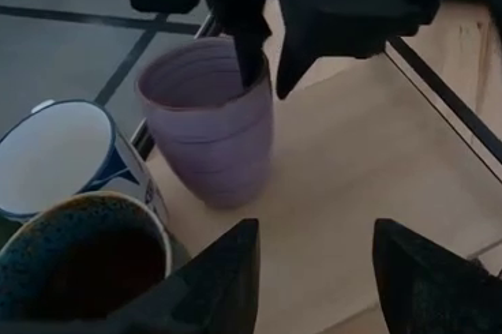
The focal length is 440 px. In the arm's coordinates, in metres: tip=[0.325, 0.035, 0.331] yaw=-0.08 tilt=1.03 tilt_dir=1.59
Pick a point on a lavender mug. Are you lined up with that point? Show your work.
Lavender mug: pixel (208, 119)
Spot straight below the gripper: below the image
Offset right in the image ≈ -0.071 m
Offset up in the image ≈ 0.133 m
Image right, in the arm's axes = (cos(yaw), sin(yaw)) = (cos(-0.08), sin(-0.08)) = (0.997, -0.080)
Image up, in the arm's axes = (-sin(yaw), cos(yaw)) = (0.080, 0.997)
Move = offset right × image right + offset up × image up = -0.071 × (0.997, -0.080) + 0.133 × (0.080, 0.997) = (-0.060, 0.138) m
New position = tip + move = (0.325, 0.035) + (-0.060, 0.138) = (0.265, 0.173) m
Length of the move = √((-0.060)² + 0.138²) = 0.150 m
Lined up (within 0.02 m)? 0.150 ≥ 0.02, so no
